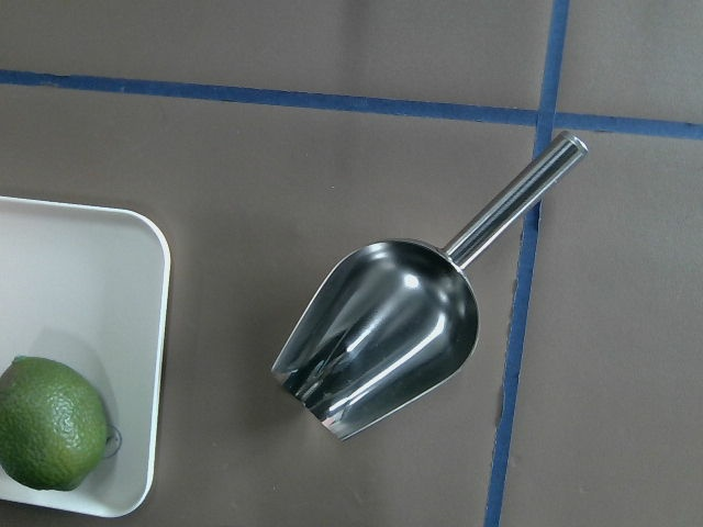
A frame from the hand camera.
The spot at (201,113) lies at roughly 35 cm from the camera.
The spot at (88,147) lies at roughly 36 cm from the camera.
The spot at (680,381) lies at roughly 33 cm from the camera.
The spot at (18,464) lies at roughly 32 cm from the camera.
